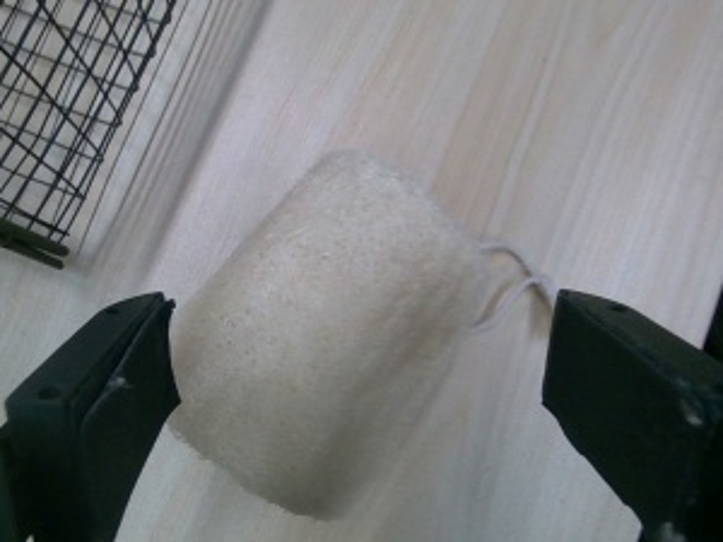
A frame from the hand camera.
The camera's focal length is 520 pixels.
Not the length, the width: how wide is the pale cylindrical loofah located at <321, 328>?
7.6 cm

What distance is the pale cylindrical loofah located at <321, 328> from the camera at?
11.2 cm

